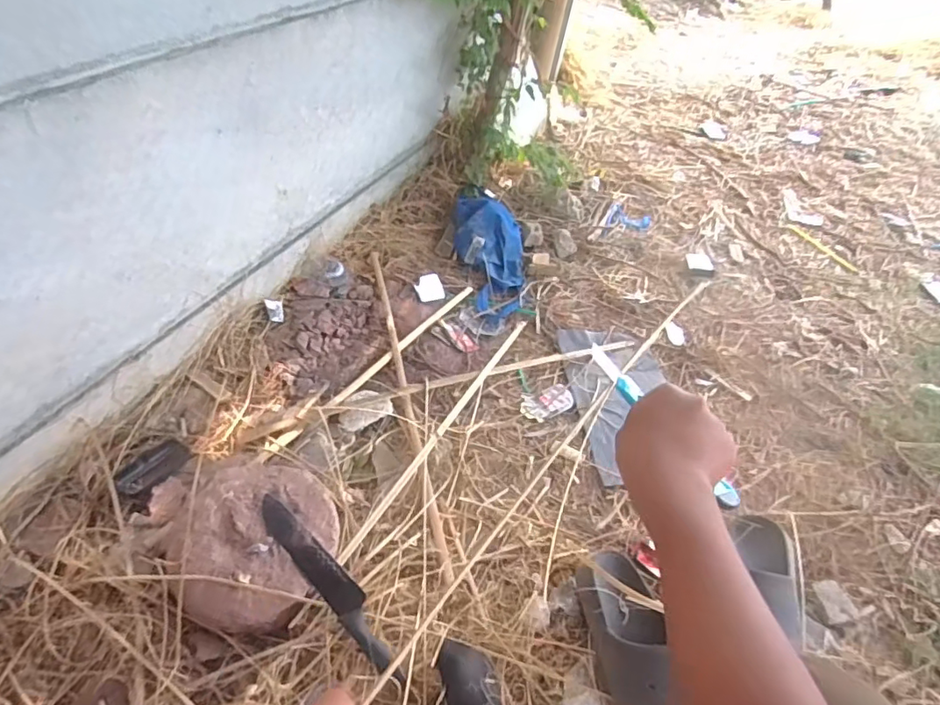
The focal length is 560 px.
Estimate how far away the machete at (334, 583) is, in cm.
73.8
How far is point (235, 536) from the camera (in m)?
0.721
